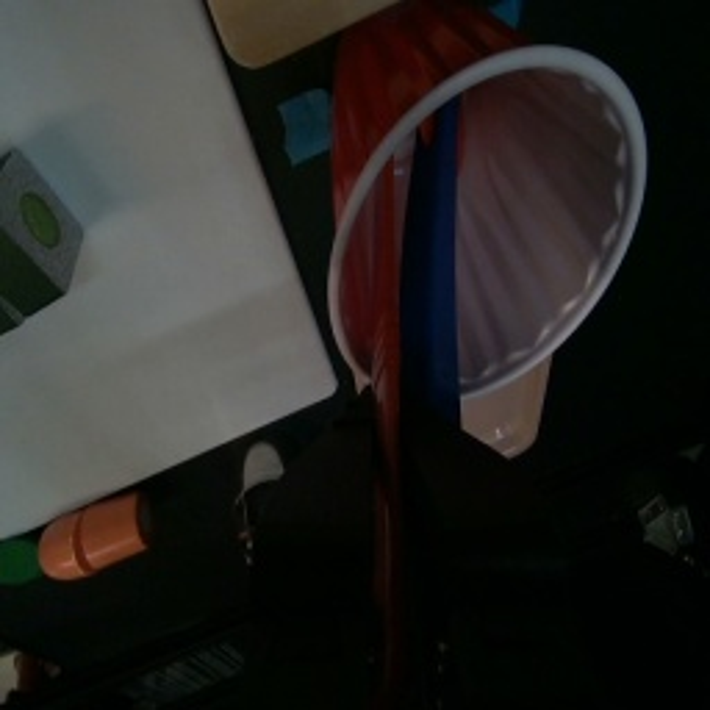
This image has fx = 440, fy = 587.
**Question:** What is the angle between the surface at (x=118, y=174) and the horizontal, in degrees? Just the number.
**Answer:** 1

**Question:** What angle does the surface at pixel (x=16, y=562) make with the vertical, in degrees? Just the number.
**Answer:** 75

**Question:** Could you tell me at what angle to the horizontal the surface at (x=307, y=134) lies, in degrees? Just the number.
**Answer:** 2

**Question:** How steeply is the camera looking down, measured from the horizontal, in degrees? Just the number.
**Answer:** 43

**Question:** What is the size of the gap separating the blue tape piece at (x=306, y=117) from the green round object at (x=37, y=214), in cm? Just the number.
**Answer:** 10.9

